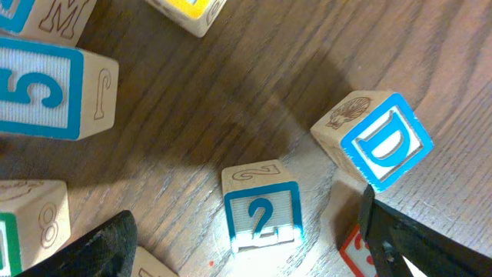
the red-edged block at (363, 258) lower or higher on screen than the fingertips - Lower
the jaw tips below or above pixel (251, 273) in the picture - Above
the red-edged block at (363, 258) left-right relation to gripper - Right
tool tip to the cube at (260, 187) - 17 mm
